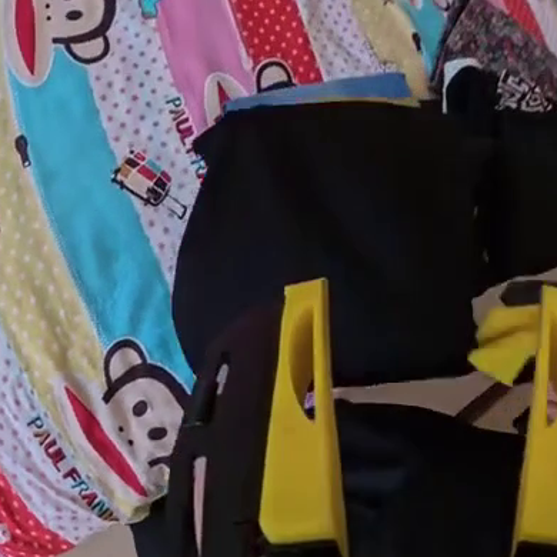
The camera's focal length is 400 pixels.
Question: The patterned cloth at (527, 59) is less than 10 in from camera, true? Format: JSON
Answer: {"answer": false}

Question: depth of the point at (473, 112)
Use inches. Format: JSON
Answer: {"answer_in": 19.5}

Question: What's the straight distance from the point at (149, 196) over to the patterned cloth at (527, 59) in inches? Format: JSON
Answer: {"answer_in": 30.4}

